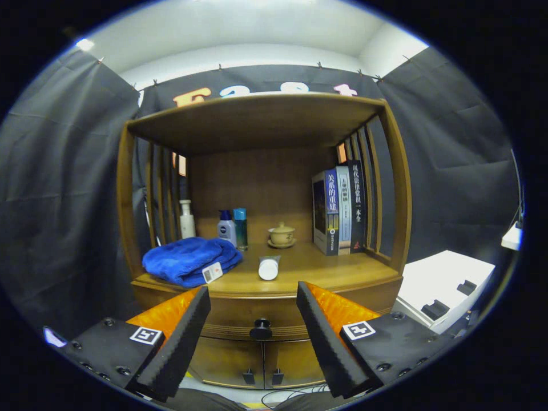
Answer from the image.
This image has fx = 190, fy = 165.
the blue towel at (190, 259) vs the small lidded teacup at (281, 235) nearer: the blue towel
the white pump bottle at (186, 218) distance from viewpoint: 22.0in
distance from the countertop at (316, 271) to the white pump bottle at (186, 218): 17.1in
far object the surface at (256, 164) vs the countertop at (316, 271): the surface at (256, 164)
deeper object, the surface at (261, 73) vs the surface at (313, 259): the surface at (261, 73)
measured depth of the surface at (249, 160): 26.7in
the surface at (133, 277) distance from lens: 11.8in
